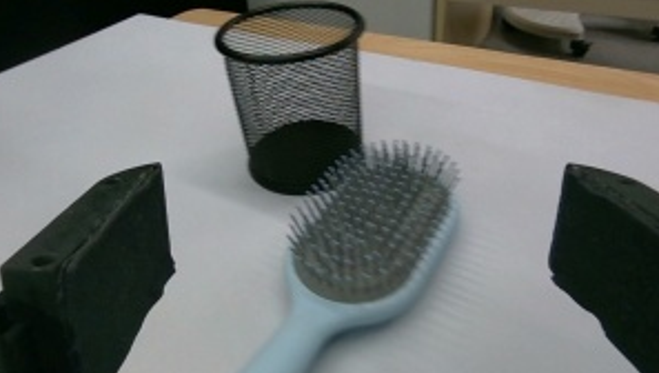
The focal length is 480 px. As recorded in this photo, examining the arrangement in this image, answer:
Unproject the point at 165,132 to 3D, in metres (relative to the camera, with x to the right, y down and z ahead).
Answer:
(-0.134, -0.045, 0.388)

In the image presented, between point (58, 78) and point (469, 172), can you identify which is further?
point (58, 78)

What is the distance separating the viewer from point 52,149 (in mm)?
381

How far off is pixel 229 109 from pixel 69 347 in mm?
358

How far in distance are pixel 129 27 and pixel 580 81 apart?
1.713ft

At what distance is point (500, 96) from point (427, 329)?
231 millimetres

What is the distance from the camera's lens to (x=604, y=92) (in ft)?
1.351

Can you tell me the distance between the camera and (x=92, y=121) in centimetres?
41.4

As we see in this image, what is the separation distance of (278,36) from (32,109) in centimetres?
27.7

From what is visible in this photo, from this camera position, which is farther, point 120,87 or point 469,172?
point 120,87

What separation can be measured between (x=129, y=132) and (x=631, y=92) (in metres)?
0.423

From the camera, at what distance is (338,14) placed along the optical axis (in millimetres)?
298

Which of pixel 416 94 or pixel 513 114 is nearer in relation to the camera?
pixel 513 114

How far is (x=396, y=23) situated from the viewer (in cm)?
156.0

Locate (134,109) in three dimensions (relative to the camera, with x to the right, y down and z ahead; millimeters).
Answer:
(-174, -68, 422)

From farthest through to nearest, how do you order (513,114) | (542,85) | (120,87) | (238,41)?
1. (120,87)
2. (542,85)
3. (513,114)
4. (238,41)

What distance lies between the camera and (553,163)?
1.048 ft

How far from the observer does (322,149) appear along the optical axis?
29.8 centimetres

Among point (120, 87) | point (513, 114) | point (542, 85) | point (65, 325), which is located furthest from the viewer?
point (120, 87)

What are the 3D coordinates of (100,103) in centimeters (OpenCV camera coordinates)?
(-21.2, -7.7, 43.8)

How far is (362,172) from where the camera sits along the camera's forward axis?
11.66 inches

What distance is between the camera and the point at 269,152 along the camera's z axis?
299mm

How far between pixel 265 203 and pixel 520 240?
0.152m
